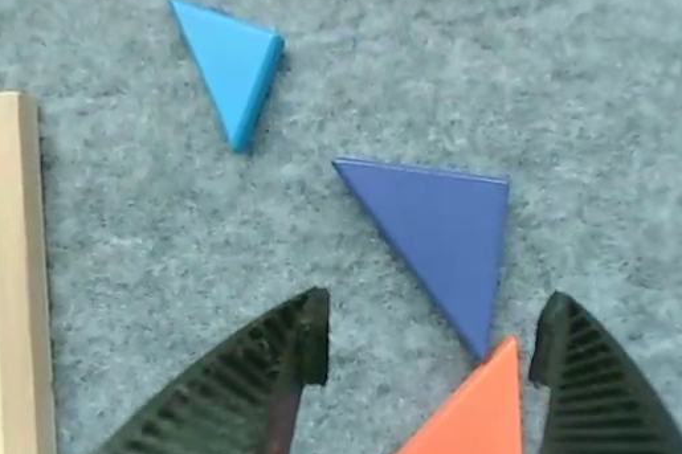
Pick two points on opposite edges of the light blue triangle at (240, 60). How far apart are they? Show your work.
Real size ≈ 2.4 cm
Endpoints: (203, 77), (284, 42)
Apparent size = √((284 − 203)² + (77 − 42)²) = 88 px
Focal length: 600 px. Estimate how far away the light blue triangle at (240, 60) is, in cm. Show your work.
Depth = focal length × real size ÷ apparent size = 600 × 2.4 ÷ 88 = 16.4 cm
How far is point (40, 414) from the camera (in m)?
0.17
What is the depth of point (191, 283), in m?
0.17
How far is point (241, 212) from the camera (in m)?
0.17
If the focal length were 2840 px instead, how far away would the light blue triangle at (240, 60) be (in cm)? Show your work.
Depth = focal length × real size ÷ apparent size = 2840 × 2.4 ÷ 88 = 77.5 cm
